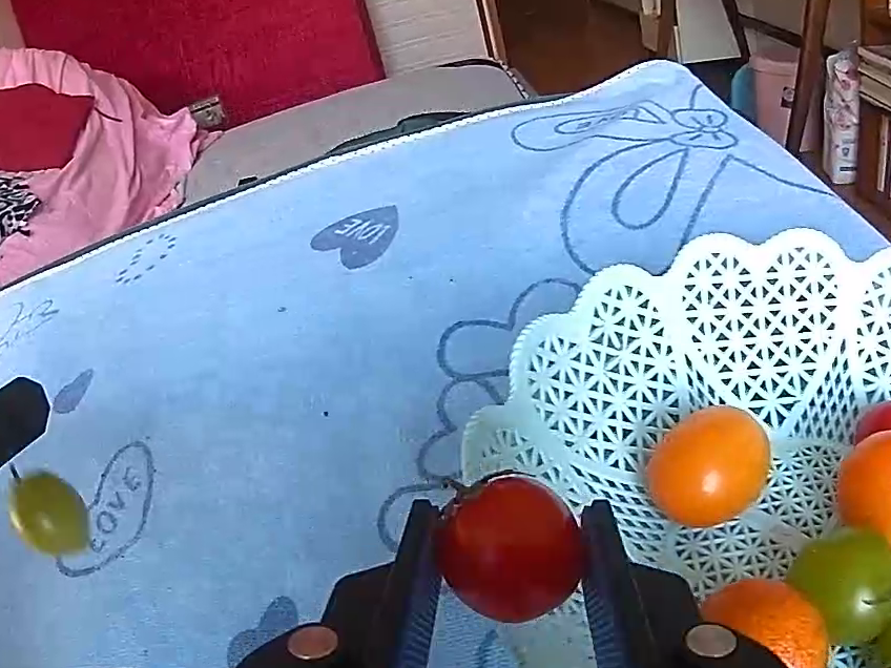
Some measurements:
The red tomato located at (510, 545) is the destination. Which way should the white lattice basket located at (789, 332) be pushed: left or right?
left
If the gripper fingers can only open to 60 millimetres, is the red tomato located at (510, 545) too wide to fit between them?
no
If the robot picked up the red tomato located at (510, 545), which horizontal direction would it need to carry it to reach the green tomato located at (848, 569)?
right
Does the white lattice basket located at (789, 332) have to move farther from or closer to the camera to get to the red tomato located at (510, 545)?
closer
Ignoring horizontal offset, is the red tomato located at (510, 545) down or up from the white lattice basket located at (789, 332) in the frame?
down
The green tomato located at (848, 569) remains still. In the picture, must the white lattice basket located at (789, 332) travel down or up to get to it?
down
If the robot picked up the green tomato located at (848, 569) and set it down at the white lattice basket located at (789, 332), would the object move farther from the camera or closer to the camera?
farther
